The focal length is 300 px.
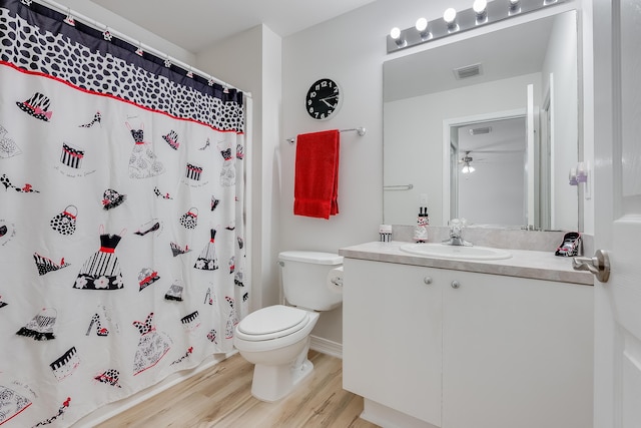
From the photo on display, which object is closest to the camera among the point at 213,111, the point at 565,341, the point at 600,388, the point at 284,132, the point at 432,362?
the point at 600,388

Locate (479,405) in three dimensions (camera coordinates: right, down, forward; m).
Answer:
(0.61, 0.74, 1.16)

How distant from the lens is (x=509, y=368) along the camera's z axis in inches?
43.4

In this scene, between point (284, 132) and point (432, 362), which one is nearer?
point (432, 362)

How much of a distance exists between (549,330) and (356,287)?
751 millimetres

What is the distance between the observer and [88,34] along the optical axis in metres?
1.42

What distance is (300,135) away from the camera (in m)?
2.17

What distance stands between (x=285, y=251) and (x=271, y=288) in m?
0.30

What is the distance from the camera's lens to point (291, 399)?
5.46 ft

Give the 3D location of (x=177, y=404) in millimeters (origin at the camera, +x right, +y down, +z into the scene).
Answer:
(-766, 1021, 1613)

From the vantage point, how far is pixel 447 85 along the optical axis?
1.73 metres

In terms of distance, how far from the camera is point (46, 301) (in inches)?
50.7

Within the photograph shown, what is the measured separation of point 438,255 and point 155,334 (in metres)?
1.57

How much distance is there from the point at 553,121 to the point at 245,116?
1.88 metres

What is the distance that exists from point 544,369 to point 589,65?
4.14 ft

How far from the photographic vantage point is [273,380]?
1.65 m

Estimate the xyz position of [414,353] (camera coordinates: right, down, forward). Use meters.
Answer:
(0.41, 0.60, 1.30)

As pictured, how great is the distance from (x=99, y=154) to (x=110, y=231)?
0.37 meters

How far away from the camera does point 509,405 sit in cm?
110

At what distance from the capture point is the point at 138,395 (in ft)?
5.32

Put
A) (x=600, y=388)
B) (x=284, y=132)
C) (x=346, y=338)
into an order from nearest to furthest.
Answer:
(x=600, y=388) → (x=346, y=338) → (x=284, y=132)

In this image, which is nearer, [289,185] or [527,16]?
[527,16]

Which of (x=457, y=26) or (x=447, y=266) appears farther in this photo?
(x=457, y=26)
